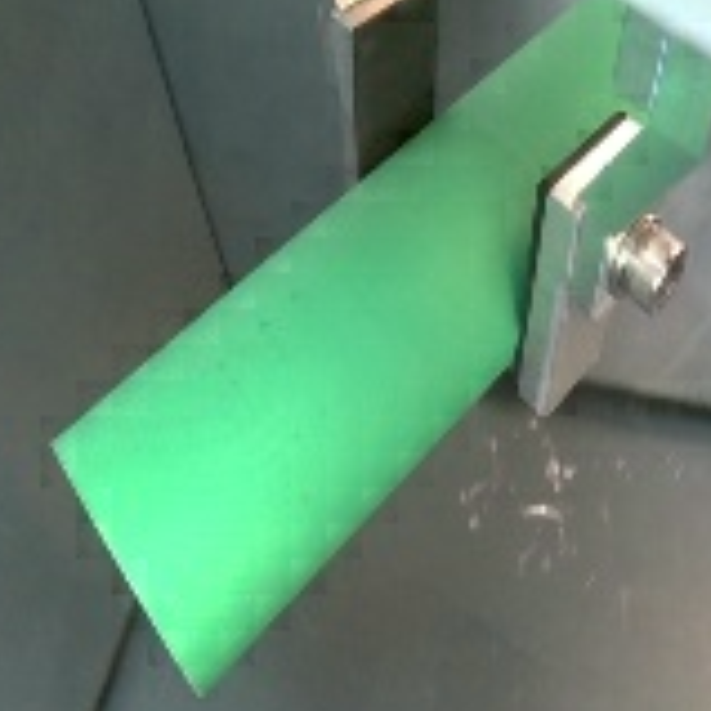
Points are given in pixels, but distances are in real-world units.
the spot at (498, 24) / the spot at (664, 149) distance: 15.1 cm
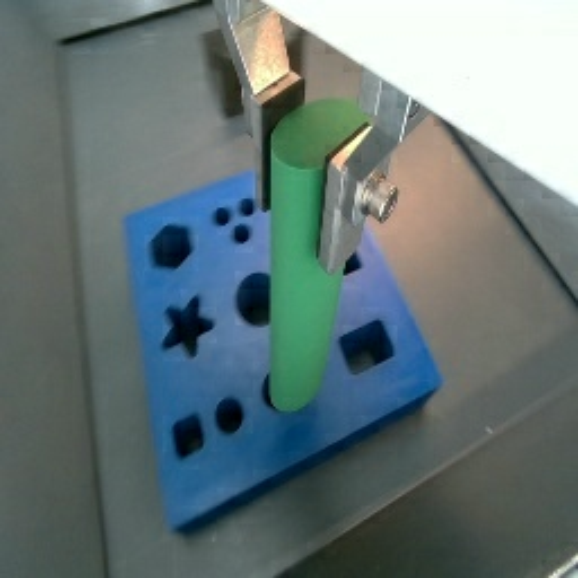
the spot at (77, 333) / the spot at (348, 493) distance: 28.5 cm
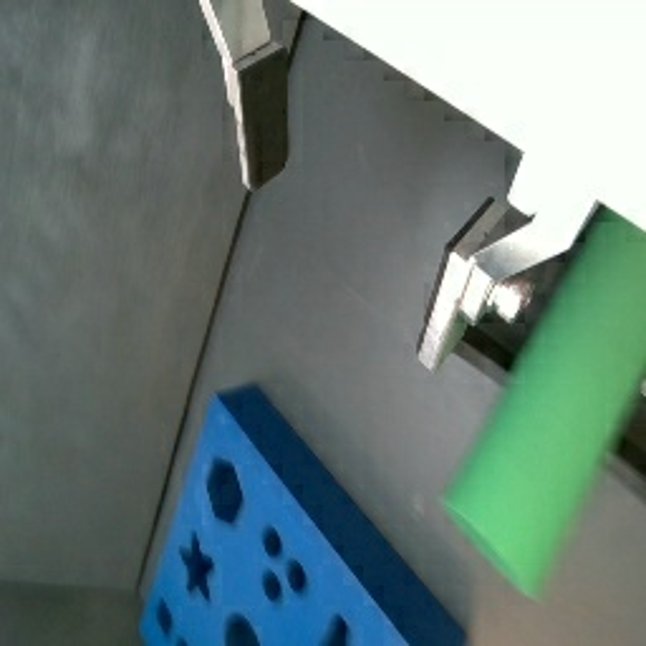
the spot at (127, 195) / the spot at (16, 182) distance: 8.5 cm
